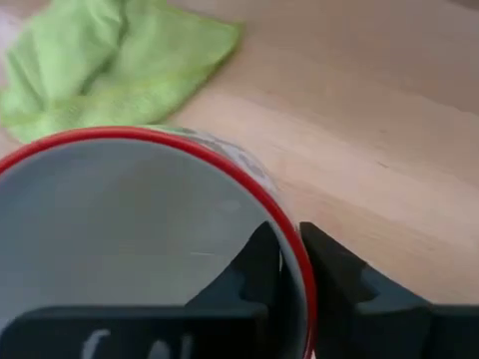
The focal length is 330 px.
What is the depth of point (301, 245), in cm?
8.2
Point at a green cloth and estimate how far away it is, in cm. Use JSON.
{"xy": [113, 59], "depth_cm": 28.1}
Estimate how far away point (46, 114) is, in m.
0.267
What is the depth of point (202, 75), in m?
0.265
